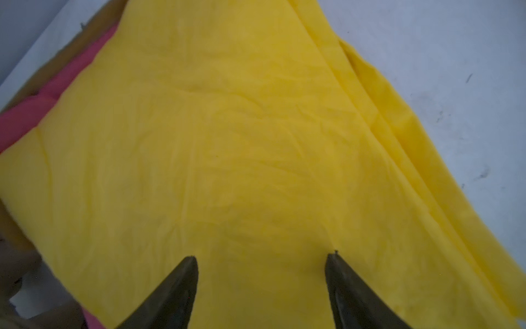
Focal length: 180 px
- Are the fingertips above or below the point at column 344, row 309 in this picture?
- above
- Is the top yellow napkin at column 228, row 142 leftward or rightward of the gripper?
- left
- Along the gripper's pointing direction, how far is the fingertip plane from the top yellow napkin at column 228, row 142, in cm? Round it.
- 3 cm
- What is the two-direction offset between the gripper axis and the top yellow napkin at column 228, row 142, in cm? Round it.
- 2 cm to the left / 5 cm up
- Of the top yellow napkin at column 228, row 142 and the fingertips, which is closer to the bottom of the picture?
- the fingertips
